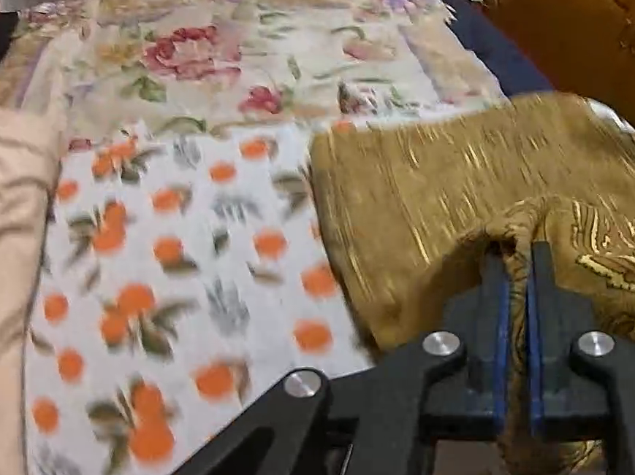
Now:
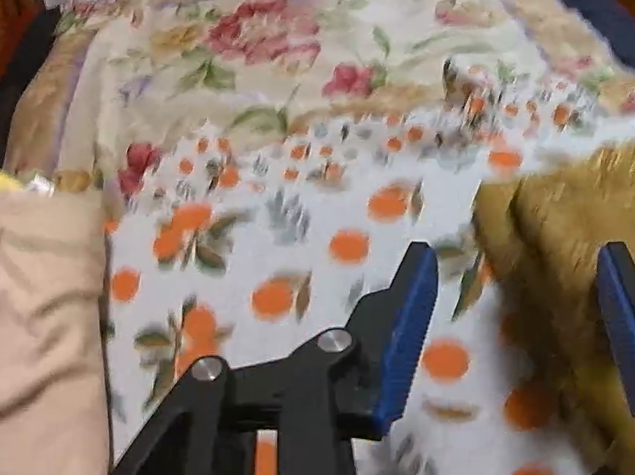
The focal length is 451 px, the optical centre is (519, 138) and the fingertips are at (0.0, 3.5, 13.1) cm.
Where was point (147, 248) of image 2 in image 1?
[87, 168]
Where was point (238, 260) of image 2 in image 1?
[149, 179]
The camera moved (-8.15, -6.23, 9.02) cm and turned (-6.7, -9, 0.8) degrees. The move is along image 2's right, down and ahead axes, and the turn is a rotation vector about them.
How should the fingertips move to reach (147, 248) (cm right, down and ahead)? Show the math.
Same point in image 1: (87, 168)
Lens distortion: too large to triangulate
Depth ≈ 18.0 cm
Right of the camera ≈ -20.7 cm
Down from the camera ≈ 6.1 cm
From the fingertips = (right, down, depth) − fingertips = (-20.7, 6.1, 18.0) − (0.0, 3.5, 13.1) = (-20.7, 2.6, 4.9) cm
Is that point where the fingertips would close? no
